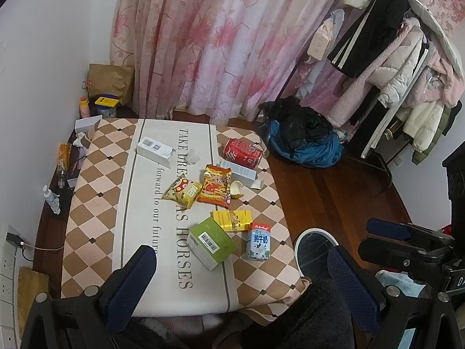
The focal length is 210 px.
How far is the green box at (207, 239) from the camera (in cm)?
41.5
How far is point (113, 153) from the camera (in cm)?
49.9
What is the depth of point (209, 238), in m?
0.392
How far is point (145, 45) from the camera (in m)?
0.726
